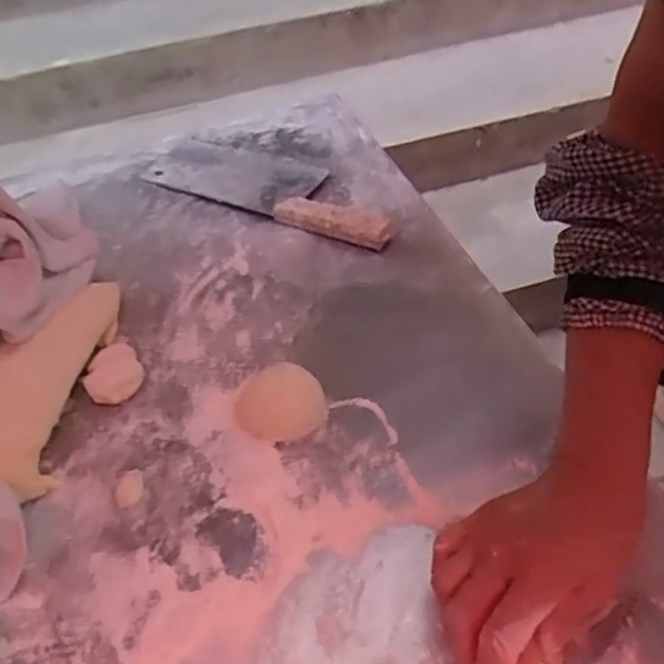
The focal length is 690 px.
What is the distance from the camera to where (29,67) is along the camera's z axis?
1605 mm

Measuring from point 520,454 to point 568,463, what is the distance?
0.323 ft

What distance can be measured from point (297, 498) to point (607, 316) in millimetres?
243

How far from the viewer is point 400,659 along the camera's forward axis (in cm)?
42.2

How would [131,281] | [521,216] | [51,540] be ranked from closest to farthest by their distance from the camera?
[51,540]
[131,281]
[521,216]

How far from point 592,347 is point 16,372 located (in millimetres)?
416

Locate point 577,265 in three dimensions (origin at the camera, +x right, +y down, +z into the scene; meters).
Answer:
(0.142, -0.038, 0.398)

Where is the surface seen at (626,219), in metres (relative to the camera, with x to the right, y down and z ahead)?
(0.158, -0.061, 0.371)

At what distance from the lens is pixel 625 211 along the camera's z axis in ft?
1.215

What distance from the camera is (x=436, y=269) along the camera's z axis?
63.4cm

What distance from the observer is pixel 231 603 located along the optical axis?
0.431 metres

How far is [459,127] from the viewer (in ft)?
5.223

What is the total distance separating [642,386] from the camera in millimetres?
388

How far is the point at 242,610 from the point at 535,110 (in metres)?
1.500

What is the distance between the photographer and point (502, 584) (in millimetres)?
364

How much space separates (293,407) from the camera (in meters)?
0.527

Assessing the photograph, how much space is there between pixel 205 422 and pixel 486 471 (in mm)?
218

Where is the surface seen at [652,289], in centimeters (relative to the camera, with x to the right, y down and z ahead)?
(17.7, -2.3, 38.2)

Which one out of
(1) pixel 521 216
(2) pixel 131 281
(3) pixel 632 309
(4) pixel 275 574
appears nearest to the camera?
(3) pixel 632 309

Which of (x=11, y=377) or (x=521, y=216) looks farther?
(x=521, y=216)

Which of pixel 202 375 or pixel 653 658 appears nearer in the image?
pixel 653 658

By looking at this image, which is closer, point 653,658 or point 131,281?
point 653,658

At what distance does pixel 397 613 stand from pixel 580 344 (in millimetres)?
203
